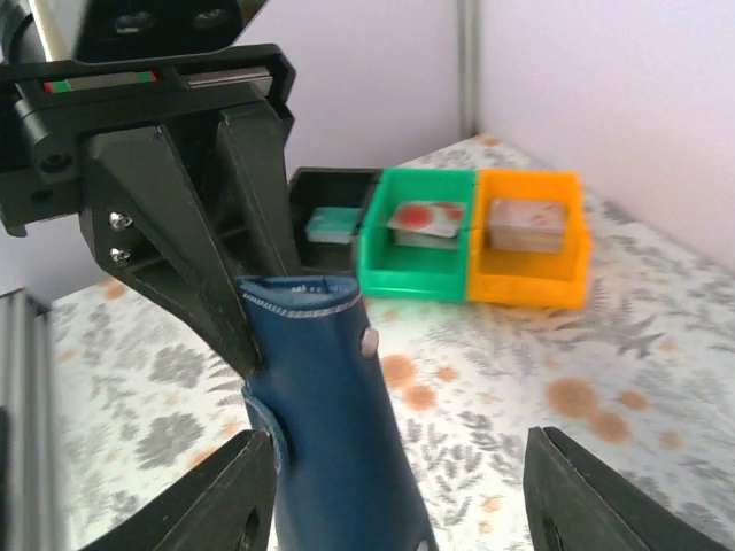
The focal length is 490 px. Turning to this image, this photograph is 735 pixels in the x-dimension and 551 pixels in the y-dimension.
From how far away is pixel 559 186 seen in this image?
58.8cm

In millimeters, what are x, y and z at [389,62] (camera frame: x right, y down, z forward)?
(35, -319, 739)

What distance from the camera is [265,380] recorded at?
0.495 feet

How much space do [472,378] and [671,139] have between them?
0.356 meters

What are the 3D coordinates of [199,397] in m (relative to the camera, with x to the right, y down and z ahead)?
(-0.172, 0.126, 0.514)

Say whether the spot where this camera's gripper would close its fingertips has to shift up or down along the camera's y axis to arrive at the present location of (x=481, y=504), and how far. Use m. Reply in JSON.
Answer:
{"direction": "down", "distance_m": 0.151}

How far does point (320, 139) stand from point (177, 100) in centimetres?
62.7

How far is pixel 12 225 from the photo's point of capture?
0.532 ft

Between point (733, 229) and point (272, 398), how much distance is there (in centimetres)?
57.0

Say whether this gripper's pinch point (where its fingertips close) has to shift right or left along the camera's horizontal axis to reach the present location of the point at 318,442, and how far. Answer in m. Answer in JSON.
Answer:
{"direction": "left", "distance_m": 0.021}

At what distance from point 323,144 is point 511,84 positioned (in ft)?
0.992

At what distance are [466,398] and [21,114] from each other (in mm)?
415

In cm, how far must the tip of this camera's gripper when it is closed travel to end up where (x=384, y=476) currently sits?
4.3

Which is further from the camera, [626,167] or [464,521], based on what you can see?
[626,167]

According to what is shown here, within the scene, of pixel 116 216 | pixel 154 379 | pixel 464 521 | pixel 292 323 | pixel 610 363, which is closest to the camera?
pixel 292 323

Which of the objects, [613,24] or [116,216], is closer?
[116,216]

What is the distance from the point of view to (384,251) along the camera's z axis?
0.613m

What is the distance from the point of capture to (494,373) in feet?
1.584

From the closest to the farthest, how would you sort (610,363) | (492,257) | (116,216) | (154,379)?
(116,216) < (610,363) < (154,379) < (492,257)

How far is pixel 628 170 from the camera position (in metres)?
0.610

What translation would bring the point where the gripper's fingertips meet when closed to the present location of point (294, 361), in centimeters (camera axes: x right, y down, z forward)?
(-2.6, -1.2, 3.7)

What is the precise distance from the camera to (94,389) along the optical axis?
0.543 m

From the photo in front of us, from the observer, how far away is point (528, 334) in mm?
511

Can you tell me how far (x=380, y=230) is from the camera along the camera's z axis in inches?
23.36

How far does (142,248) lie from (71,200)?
0.085 feet

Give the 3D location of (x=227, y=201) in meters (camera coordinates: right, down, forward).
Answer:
(-0.045, -0.024, 0.162)
